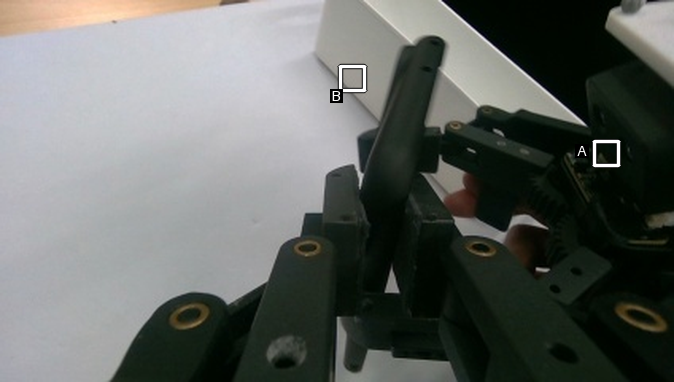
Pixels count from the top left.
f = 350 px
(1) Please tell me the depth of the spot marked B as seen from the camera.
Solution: 14.3 inches
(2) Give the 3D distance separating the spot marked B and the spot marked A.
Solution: 10.9 inches
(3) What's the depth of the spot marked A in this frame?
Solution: 4.7 inches
